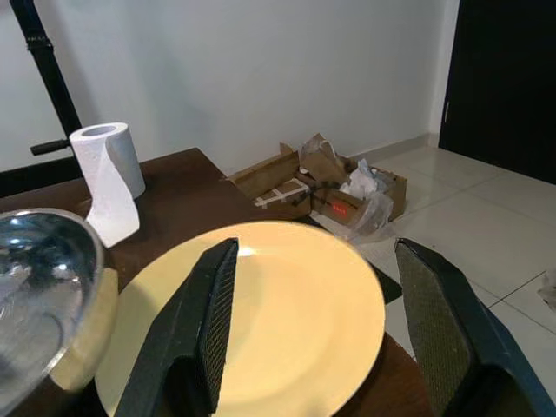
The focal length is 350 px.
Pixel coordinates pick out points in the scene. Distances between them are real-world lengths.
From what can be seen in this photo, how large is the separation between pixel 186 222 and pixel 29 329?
18.2 cm

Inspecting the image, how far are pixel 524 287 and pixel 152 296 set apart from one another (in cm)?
126.8

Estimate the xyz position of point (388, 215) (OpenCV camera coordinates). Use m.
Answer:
(0.435, 0.041, 1.398)

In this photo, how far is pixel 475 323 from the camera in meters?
0.070

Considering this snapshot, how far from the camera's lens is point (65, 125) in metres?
1.085

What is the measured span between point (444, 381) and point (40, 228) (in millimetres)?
295

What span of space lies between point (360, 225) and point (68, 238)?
1.230m

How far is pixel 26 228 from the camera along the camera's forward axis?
0.270m

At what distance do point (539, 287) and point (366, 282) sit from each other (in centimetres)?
120.1

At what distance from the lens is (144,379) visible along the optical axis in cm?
6.4

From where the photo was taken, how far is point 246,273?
29.5cm

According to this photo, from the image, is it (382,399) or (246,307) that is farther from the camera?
(246,307)

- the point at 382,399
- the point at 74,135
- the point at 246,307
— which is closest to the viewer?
the point at 382,399

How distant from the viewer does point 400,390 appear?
19.5 cm

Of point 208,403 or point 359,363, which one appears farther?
point 359,363

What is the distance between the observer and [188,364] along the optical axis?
2.59 inches

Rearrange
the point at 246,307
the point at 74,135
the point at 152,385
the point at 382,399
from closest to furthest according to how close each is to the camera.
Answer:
the point at 152,385 → the point at 382,399 → the point at 246,307 → the point at 74,135

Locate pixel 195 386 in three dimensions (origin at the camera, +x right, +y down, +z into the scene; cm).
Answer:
(-1.6, 3.5, 6.8)

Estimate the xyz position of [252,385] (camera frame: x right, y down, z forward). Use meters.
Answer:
(-0.016, 0.106, 0.204)

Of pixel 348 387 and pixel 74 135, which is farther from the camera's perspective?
pixel 74 135

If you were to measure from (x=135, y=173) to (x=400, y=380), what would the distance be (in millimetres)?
410

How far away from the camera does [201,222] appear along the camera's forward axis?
1.301ft

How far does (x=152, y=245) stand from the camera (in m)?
0.365
